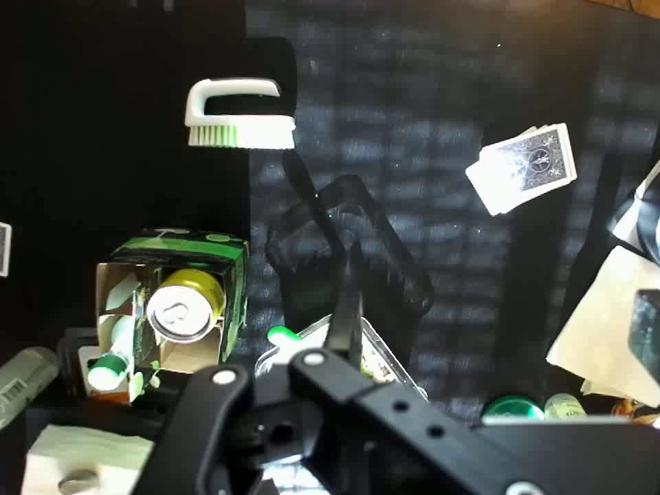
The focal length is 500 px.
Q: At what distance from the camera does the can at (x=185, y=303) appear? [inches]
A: Roughly 16.9 inches.
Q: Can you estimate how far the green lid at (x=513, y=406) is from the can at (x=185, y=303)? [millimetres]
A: Looks like 431 millimetres.
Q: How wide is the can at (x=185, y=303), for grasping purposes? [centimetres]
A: roughly 5.7 centimetres
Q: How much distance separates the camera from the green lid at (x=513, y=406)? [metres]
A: The depth is 0.660 metres.
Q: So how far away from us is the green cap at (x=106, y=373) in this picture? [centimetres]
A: About 43.6 centimetres from the camera.
